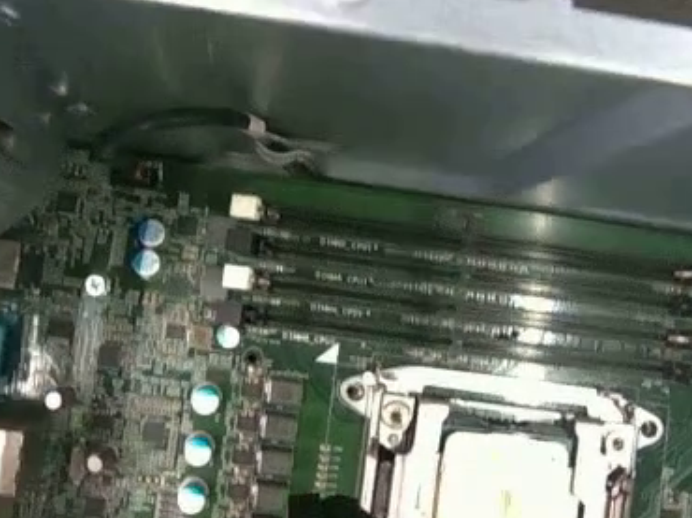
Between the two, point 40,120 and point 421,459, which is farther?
point 421,459

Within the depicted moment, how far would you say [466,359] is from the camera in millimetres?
234

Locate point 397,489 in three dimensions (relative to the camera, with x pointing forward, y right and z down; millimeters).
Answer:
(224, 15, 68)

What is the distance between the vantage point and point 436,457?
0.739 feet

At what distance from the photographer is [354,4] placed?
0.081m

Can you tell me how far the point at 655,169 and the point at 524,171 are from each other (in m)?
0.033

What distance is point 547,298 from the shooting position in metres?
0.238

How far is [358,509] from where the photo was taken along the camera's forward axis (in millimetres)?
149

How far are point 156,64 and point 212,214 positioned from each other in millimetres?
89

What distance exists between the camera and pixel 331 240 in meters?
0.228

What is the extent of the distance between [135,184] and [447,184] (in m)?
0.094

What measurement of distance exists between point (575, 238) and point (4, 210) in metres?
0.169

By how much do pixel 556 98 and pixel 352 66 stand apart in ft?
0.122

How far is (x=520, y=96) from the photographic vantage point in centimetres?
13.9

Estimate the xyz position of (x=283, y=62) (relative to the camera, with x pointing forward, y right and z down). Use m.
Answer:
(0.139, -0.012, -0.037)

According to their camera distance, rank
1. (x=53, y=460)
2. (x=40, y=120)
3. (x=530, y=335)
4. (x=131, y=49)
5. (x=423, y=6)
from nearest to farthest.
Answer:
(x=423, y=6) < (x=131, y=49) < (x=40, y=120) < (x=53, y=460) < (x=530, y=335)

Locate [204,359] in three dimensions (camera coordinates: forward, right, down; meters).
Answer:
(0.223, -0.043, 0.031)

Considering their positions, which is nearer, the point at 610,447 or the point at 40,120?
the point at 40,120

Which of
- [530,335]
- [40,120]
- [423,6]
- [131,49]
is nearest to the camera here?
[423,6]

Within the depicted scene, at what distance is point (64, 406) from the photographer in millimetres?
214

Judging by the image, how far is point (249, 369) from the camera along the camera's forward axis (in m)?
0.224

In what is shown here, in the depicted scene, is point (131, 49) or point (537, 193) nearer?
point (131, 49)

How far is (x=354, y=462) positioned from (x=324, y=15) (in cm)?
17.2
